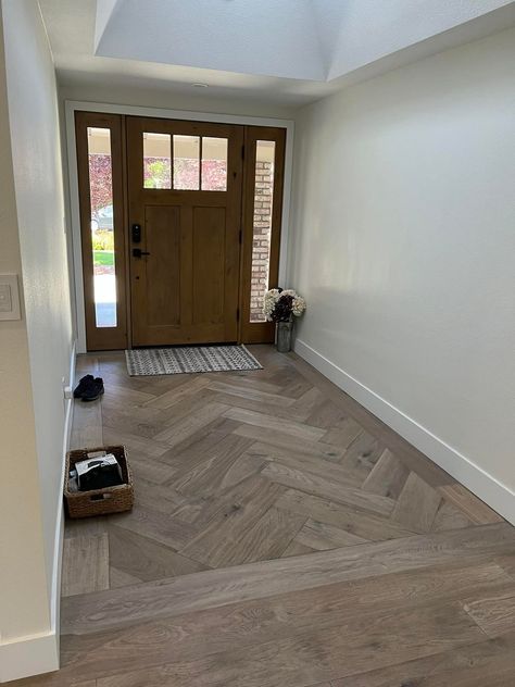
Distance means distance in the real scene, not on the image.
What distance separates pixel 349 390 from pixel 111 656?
8.94 feet

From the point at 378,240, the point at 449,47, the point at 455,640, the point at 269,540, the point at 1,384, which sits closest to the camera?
the point at 1,384

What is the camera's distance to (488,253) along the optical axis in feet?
8.41

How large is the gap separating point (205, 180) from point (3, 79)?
3518 mm

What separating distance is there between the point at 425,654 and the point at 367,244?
264cm

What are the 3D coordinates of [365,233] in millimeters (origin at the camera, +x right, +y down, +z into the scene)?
(785, -801, 3703)

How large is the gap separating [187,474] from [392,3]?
275 centimetres

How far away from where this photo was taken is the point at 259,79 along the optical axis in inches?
144

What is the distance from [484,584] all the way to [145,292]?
3.66m

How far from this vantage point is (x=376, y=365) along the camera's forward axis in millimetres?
3643

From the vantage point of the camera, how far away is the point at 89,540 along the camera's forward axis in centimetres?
223

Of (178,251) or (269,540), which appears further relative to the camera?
(178,251)

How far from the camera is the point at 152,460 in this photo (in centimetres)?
291

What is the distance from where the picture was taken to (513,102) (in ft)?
7.79

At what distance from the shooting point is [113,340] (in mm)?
4828

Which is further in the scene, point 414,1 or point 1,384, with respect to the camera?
point 414,1

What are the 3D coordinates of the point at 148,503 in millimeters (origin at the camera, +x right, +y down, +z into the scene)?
(-537, 788, 2508)

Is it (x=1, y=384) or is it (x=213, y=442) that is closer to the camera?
(x=1, y=384)

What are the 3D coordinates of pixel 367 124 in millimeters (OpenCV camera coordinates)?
(779, -1547, 3604)

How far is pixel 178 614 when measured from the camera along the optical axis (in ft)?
6.07

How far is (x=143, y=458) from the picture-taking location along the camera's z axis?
2926mm

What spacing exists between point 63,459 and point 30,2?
2010 mm

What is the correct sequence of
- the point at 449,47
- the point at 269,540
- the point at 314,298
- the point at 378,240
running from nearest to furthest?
the point at 269,540
the point at 449,47
the point at 378,240
the point at 314,298
